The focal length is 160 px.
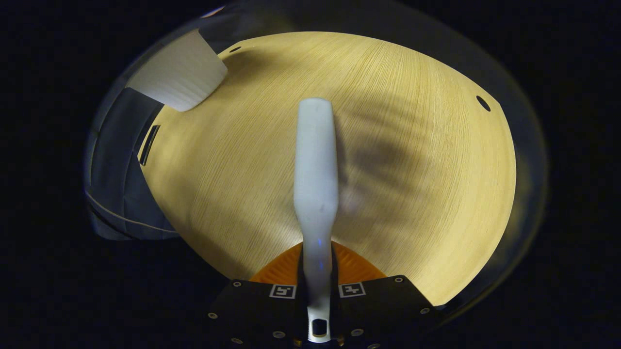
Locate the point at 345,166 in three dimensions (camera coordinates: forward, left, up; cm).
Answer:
(15.5, -3.5, 1.4)

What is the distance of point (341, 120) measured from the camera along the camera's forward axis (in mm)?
163

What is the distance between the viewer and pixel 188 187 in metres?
0.184

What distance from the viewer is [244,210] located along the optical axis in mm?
164

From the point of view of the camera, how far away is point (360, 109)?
16.1 centimetres

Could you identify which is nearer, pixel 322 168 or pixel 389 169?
pixel 322 168

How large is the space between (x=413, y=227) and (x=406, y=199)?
0.035m

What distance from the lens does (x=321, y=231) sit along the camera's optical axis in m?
0.105

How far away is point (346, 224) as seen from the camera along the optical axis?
0.146 metres

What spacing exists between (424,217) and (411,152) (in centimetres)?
8.3

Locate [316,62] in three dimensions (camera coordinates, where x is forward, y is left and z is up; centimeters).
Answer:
(18.5, -0.8, 21.5)

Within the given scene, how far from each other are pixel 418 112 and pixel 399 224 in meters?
0.159

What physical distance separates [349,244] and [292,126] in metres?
0.159

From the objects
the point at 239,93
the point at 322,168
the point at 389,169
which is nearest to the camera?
the point at 322,168

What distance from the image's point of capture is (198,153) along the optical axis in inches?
7.47

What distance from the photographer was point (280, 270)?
0.086 meters

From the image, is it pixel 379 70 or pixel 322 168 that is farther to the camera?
pixel 379 70

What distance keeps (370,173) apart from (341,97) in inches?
4.42

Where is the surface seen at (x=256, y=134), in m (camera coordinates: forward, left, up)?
(0.177, 0.068, 0.061)

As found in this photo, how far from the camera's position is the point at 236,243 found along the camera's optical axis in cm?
16.0

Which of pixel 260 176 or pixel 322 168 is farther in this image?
pixel 260 176

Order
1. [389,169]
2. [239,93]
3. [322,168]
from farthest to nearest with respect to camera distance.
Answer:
[239,93] → [389,169] → [322,168]

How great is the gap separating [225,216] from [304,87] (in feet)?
0.717
